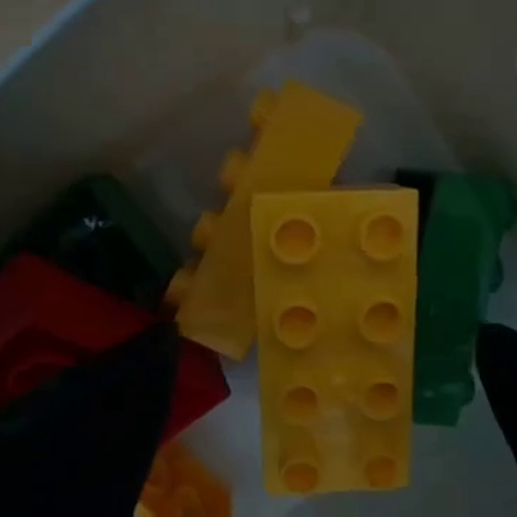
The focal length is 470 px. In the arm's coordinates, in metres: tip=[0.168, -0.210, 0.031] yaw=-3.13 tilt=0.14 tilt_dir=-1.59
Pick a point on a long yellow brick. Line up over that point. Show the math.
Long yellow brick: pixel (336, 338)
Spot straight below the gripper: (334, 340)
Gap right in the image: about -0.001 m
Gap up in the image: about 0.006 m
Image right, in the arm's axes = (cos(yaw), sin(yaw)) = (cos(-3.13), sin(-3.13)) = (-1.000, -0.012)
Image up, in the arm's axes = (-sin(yaw), cos(yaw)) = (0.012, -1.000)
Move = gap right * image right + gap up * image up = -0.001 * (-1.000, -0.012) + 0.006 * (0.012, -1.000) = (0.001, -0.006) m
Target = tip + move = (0.168, -0.210) + (0.001, -0.006) = (0.169, -0.216) m
Distance to move = sqrt(0.001^2 + (-0.006)^2) = 0.006 m
Lined up already (within 0.02 m)? 0.006 < 0.02, so yes
